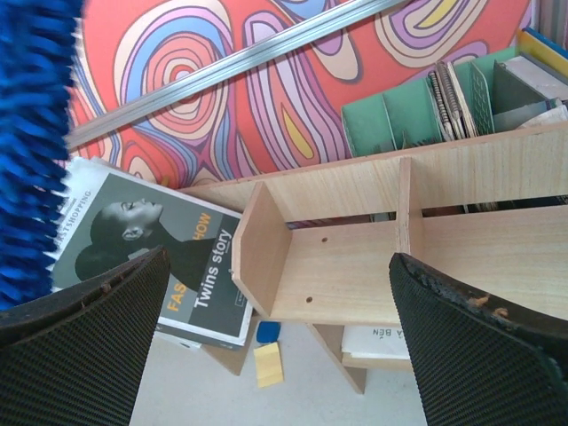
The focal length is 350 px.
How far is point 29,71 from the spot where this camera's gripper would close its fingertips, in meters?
0.214

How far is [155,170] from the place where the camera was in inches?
32.90

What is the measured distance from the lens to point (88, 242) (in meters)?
0.398

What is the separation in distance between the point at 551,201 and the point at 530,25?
340 millimetres

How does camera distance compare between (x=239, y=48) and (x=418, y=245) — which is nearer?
(x=418, y=245)

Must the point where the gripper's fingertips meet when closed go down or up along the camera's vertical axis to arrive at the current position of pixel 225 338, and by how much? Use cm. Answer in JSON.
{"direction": "down", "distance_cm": 12.2}

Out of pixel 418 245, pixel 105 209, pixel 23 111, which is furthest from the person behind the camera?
pixel 105 209

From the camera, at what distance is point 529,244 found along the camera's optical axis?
0.365 meters

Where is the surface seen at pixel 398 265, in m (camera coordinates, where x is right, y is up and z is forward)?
(0.047, -0.020, 0.143)

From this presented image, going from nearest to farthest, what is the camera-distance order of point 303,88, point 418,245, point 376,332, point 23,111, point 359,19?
point 23,111 < point 418,245 < point 376,332 < point 359,19 < point 303,88

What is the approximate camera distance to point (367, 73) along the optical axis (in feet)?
2.177

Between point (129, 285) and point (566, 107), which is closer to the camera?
point (129, 285)

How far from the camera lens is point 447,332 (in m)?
0.100

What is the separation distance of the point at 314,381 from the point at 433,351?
56.8 centimetres

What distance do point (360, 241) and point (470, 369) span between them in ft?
1.253

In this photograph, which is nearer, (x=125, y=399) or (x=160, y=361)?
(x=125, y=399)

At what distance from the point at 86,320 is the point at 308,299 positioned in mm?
368

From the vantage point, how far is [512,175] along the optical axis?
14.00 inches

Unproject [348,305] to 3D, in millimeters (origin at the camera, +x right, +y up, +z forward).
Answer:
(76, -103, 408)

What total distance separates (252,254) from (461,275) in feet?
0.761

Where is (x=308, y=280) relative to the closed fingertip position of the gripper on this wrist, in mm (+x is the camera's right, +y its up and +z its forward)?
(35, -65, 309)

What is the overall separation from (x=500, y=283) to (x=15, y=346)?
0.395 meters

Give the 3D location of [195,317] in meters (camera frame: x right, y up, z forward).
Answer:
(-0.100, -0.115, 0.402)

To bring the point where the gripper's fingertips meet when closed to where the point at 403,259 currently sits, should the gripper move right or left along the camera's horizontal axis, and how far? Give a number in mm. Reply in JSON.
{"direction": "right", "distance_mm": 49}

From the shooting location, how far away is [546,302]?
1.054 ft

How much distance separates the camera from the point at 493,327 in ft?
0.256

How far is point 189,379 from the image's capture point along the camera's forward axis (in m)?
0.731
